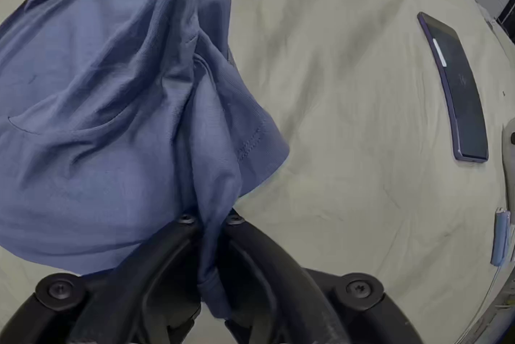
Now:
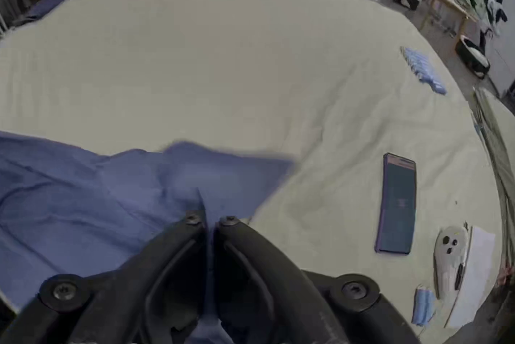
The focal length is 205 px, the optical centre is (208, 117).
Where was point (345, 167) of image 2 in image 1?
[374, 23]
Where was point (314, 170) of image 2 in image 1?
[328, 24]
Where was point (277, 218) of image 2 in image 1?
[287, 110]
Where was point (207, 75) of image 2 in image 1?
out of view
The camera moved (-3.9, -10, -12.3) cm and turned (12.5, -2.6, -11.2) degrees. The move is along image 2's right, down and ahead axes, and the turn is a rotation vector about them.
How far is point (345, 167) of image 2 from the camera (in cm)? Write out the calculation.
Same point in image 1: (374, 23)
Lens distortion: too large to triangulate
Depth by eye: about 26.1 cm
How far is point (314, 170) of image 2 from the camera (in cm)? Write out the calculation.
Same point in image 1: (328, 24)
Lens distortion: too large to triangulate
Depth by eye: about 26.7 cm
